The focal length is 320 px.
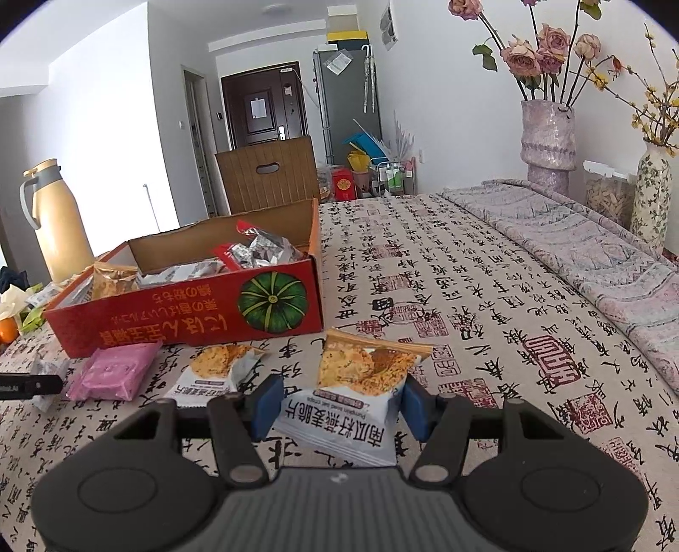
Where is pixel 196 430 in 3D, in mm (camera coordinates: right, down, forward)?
(-43, 37, 83)

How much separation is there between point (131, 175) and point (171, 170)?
391mm

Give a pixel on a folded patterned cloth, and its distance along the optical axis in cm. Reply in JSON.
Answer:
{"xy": [594, 255], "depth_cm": 32.4}

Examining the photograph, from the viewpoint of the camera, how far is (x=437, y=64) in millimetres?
1122

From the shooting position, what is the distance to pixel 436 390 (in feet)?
0.659

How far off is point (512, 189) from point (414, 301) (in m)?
0.498

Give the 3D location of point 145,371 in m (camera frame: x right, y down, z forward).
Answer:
(-0.171, 0.056, 0.235)

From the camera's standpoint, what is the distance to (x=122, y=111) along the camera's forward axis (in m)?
1.889

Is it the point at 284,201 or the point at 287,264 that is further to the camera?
the point at 284,201

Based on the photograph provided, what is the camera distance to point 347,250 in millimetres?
432

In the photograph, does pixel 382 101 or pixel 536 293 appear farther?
pixel 382 101

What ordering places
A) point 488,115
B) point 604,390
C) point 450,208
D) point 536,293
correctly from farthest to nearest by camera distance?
1. point 488,115
2. point 450,208
3. point 536,293
4. point 604,390

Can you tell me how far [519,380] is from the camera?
0.631 feet

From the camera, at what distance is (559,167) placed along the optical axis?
1.593 feet

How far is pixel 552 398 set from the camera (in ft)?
0.567

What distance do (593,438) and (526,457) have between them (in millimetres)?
151

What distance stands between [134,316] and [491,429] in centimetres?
29.0

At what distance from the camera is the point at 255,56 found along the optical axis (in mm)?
3366
